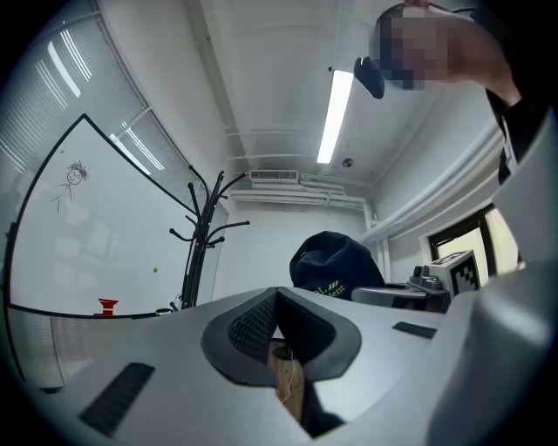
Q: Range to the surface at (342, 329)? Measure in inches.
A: ~1.8 inches
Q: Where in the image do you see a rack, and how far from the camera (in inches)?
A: (200, 249), 19.4 inches
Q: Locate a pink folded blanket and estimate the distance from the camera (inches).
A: not in view
